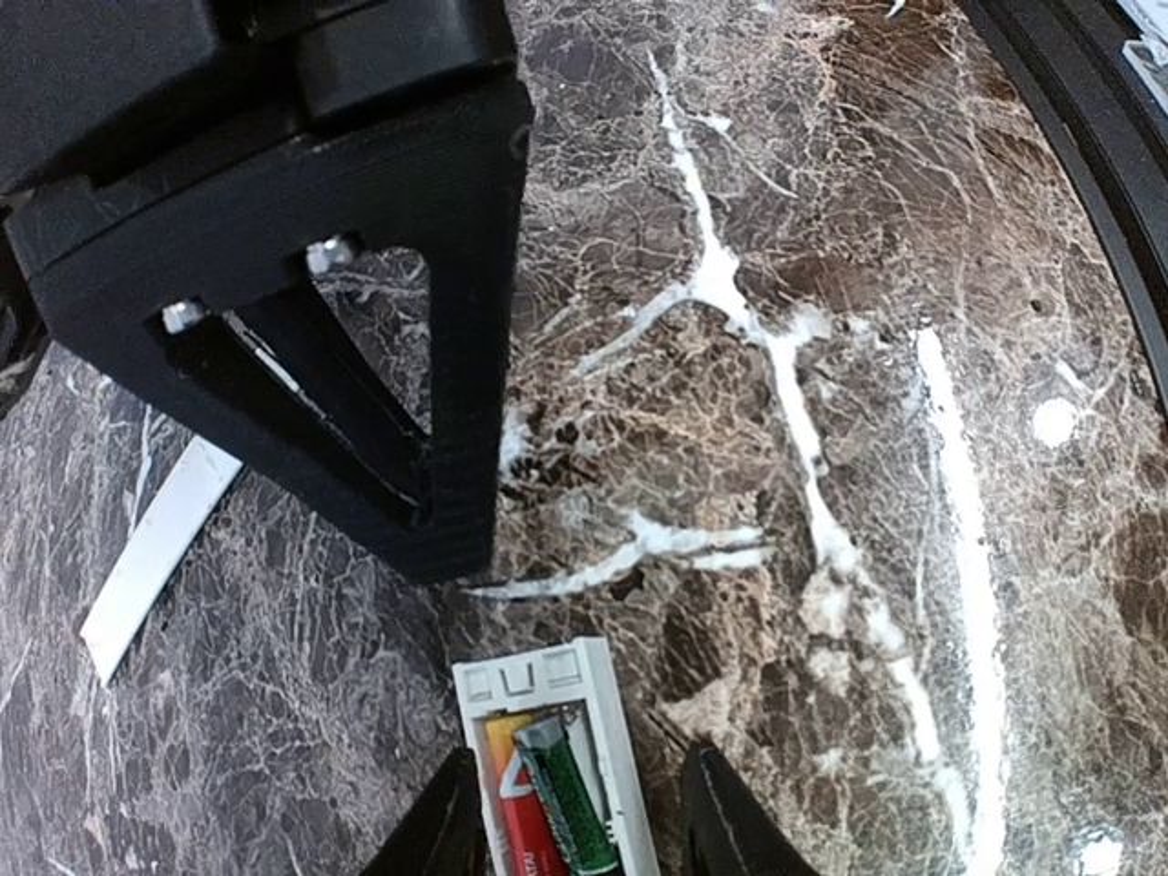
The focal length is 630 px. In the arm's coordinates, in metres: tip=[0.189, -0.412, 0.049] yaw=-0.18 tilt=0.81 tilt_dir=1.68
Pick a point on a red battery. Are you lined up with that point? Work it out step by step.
Red battery: pixel (530, 834)
Where the gripper would land, going straight down: (609, 757)
Gap right in the image: about -0.016 m
Gap up in the image: about -0.016 m
Image right, in the arm's axes = (cos(yaw), sin(yaw)) = (cos(-0.18), sin(-0.18)) = (0.984, -0.179)
Image up, in the arm's axes = (-sin(yaw), cos(yaw)) = (0.179, 0.984)
Move = gap right * image right + gap up * image up = -0.016 * (0.984, -0.179) + (-0.016) * (0.179, 0.984) = (-0.019, -0.013) m
Goal = tip + move = (0.189, -0.412) + (-0.019, -0.013) = (0.170, -0.425) m
Length of the move = sqrt((-0.019)^2 + (-0.013)^2) = 0.023 m
Lined up (within 0.02 m)? 0.023 >= 0.02, so no
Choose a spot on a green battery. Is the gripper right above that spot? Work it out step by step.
Green battery: pixel (544, 747)
Where the gripper would land, going straight down: (609, 757)
Gap right in the image: about -0.013 m
Gap up in the image: about 0.002 m
Image right, in the arm's axes = (cos(yaw), sin(yaw)) = (cos(-0.18), sin(-0.18)) = (0.984, -0.179)
Image up, in the arm's axes = (-sin(yaw), cos(yaw)) = (0.179, 0.984)
Move = gap right * image right + gap up * image up = -0.013 * (0.984, -0.179) + 0.002 * (0.179, 0.984) = (-0.012, 0.004) m
Goal = tip + move = (0.189, -0.412) + (-0.012, 0.004) = (0.177, -0.408) m
Length of the move = sqrt((-0.012)^2 + 0.004^2) = 0.013 m
Lined up (within 0.02 m)? 0.013 < 0.02, so yes
